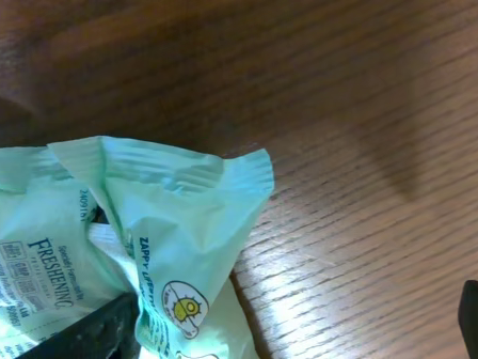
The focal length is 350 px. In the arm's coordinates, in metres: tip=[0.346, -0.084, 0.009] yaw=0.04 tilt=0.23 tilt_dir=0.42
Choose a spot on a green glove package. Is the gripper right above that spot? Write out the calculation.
Green glove package: pixel (45, 263)
Going straight down, the gripper lands at: (277, 277)
Error right in the picture ~ -0.058 m
Error up in the picture ~ 0.021 m
Picture right, in the arm's axes = (cos(yaw), sin(yaw)) = (cos(0.04), sin(0.04)) = (0.999, 0.040)
Picture up, in the arm's axes = (-sin(yaw), cos(yaw)) = (-0.040, 0.999)
Move = error right * picture right + error up * picture up = -0.058 * (0.999, 0.040) + 0.021 * (-0.040, 0.999) = (-0.059, 0.019) m
Goal = tip + move = (0.346, -0.084) + (-0.059, 0.019) = (0.287, -0.065) m
Length of the move = sqrt((-0.059)**2 + 0.019**2) = 0.062 m
Lined up (within 0.02 m)? 0.062 >= 0.02, so no
